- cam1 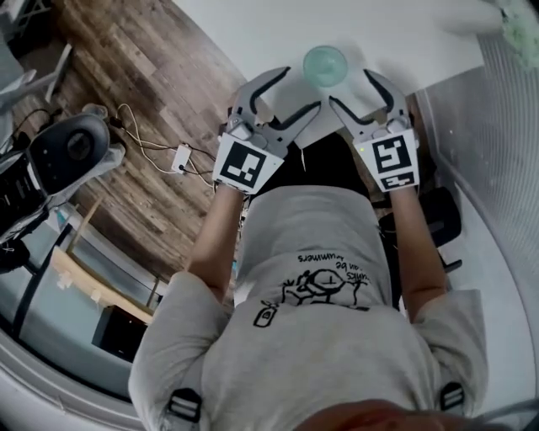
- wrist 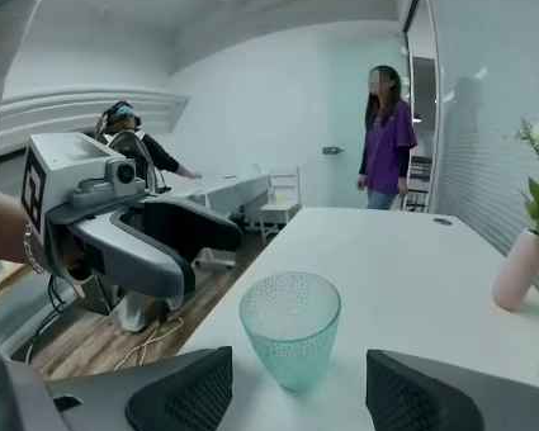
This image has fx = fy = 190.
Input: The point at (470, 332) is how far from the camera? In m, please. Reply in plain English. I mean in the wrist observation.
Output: Close to 0.13 metres.
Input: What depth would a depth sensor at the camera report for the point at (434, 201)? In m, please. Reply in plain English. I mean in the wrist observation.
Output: The camera is 0.93 metres from the point at (434, 201).
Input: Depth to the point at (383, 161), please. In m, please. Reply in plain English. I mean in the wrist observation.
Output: It's about 1.15 metres away.
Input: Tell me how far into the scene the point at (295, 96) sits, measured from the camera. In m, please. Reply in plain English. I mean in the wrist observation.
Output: The point at (295, 96) sits about 2.02 metres away.
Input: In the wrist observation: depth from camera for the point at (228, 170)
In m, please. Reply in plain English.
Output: It's 2.63 metres away.
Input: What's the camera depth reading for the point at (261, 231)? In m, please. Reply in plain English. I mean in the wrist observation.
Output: I'd estimate 2.60 metres.
